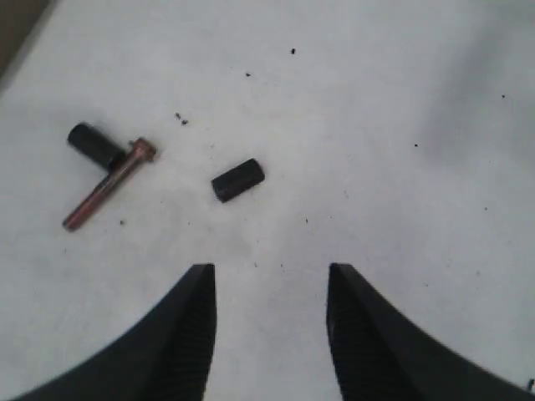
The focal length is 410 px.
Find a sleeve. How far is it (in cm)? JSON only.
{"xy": [94, 144], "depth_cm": 26.6}
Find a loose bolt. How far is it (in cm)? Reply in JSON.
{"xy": [108, 186], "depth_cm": 26.3}
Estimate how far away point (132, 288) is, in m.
0.26
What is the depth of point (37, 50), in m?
0.29
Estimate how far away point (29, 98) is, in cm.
27.9
